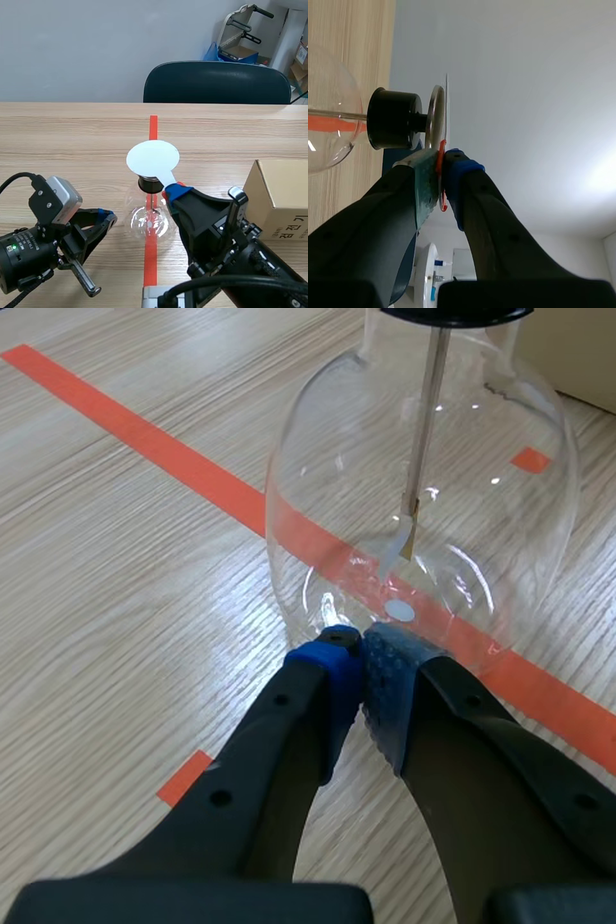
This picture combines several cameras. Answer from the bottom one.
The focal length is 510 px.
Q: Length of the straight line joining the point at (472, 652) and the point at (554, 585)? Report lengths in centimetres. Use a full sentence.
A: The Euclidean distance from the point at (472, 652) to the point at (554, 585) measures 5.0 cm.
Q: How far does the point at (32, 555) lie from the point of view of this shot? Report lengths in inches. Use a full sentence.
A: The camera is separated from the point at (32, 555) by 9.1 in.
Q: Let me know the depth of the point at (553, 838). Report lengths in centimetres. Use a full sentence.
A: Looking through the camera, the point at (553, 838) is about 7.3 cm away.
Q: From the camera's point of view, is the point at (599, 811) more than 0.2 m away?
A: Nope.
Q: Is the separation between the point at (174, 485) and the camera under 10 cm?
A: Nope.
